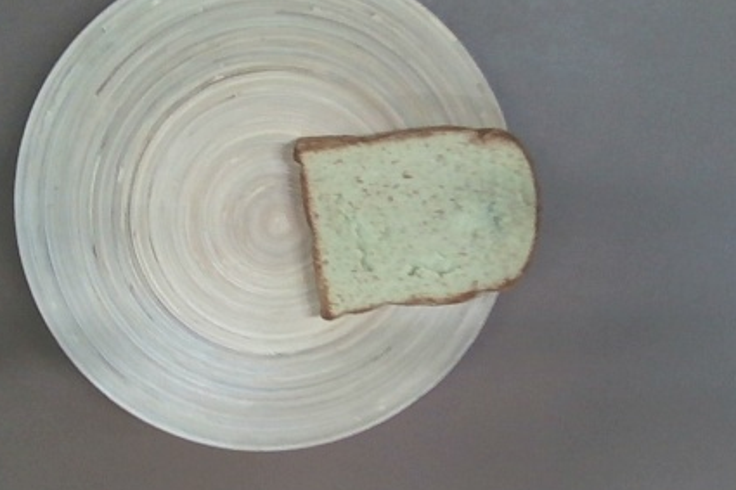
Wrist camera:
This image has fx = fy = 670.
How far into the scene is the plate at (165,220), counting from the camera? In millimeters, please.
419 mm
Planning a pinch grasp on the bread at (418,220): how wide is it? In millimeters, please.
141 mm
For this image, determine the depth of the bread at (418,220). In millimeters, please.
421 mm
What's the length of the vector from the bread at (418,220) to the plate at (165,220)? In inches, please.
6.2 in
